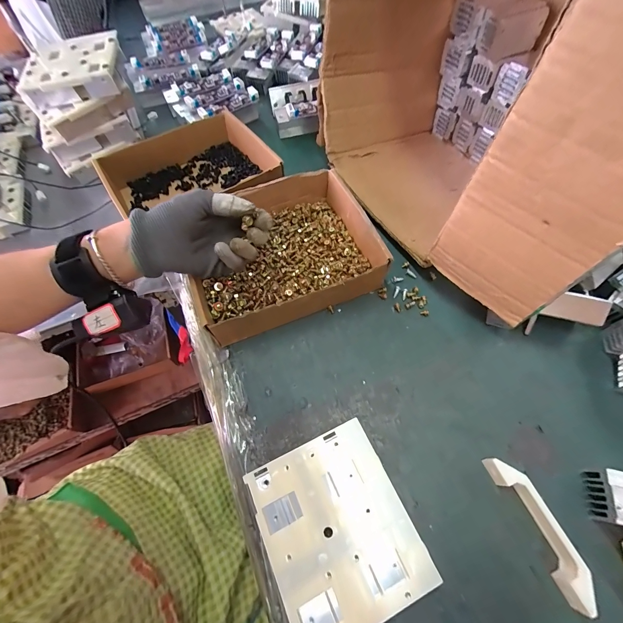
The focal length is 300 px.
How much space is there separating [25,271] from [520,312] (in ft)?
1.568

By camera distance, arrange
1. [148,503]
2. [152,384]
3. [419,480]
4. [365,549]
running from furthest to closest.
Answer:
[152,384]
[148,503]
[419,480]
[365,549]

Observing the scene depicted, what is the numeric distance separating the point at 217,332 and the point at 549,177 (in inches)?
12.27

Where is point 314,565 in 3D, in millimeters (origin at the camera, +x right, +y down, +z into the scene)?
(3, 193, 228)

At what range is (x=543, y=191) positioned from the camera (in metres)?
0.227

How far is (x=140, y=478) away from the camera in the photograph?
386 millimetres

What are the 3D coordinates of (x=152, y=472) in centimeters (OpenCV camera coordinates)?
(-19.8, 20.0, 37.3)

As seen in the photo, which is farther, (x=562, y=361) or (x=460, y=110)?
(x=460, y=110)

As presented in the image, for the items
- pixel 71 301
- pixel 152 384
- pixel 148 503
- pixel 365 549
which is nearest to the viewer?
pixel 365 549

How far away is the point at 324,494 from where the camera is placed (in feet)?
0.809

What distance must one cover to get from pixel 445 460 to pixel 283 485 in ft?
0.494

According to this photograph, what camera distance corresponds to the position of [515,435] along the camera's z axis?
288 mm

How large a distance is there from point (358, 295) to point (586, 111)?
23.5 cm

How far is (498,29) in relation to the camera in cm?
36.4

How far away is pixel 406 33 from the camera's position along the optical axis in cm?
39.7

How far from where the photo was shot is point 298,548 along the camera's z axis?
9.18 inches

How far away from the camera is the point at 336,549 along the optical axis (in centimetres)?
23.2

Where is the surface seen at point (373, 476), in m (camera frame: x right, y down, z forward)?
(0.053, 0.139, 0.253)

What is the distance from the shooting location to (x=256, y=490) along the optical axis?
252mm

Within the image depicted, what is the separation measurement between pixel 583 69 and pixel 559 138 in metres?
0.037

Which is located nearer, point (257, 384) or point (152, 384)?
point (257, 384)

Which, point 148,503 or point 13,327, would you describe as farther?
point 148,503

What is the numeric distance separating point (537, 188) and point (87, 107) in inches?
23.53
